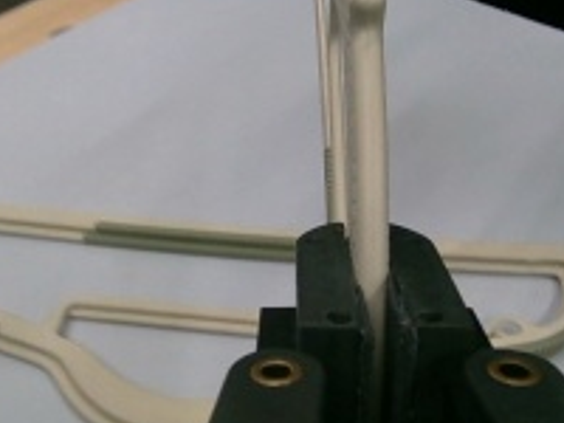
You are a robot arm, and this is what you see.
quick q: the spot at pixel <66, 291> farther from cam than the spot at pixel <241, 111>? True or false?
false
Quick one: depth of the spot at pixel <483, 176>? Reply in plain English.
I'd estimate 0.40m.
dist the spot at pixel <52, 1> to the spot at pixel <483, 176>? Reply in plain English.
About 0.43m apart.
